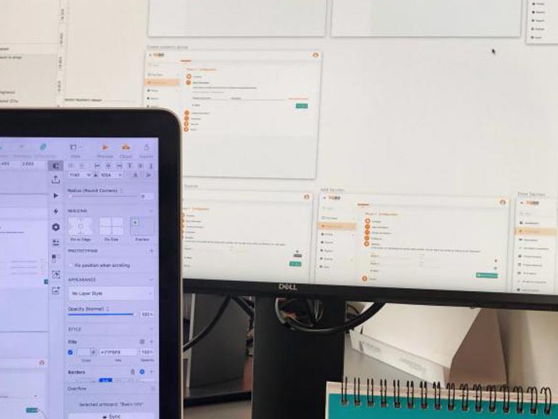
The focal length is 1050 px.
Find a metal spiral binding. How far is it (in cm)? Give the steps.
Position in the image: (453, 391)
Edges: (338, 389), (551, 401)
Span in pixels = sqrt((551 - 338)^2 + (401 - 389)^2) = 213 px
Actual span ≈ 13.5 cm
Distance = focal length * actual span / span in pixels = 1050 * 13.5 / 213 = 66.5 cm
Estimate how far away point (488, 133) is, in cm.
76.5
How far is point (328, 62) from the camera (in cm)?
78.6
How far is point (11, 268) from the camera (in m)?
0.637
